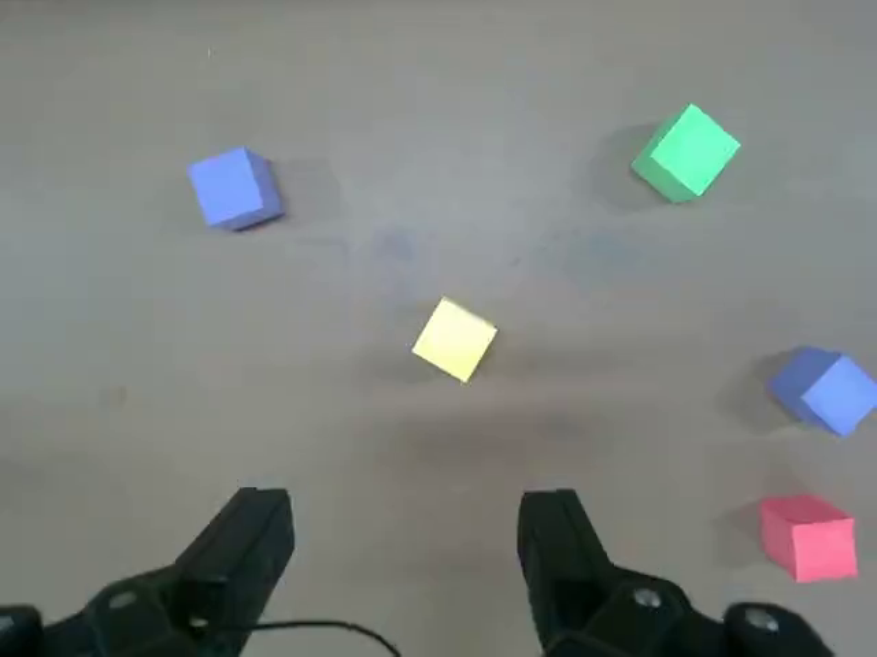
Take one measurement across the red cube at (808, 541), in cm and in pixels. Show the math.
Actual size ≈ 8.7 cm
Opposite edges: (805, 496), (811, 581)
Apparent size = √((811 − 805)² + (581 − 496)²) = 85 px
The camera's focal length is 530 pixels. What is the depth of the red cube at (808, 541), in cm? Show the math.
Distance from the camera = focal length × actual size / apparent size = 530 × 8.7 / 85 = 54.2 cm
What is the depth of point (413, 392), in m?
0.586
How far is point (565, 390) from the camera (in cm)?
58.1
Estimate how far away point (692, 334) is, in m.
0.571
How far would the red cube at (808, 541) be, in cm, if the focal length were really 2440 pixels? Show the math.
Distance from the camera = focal length × actual size / apparent size = 2440 × 8.7 / 85 = 249.7 cm
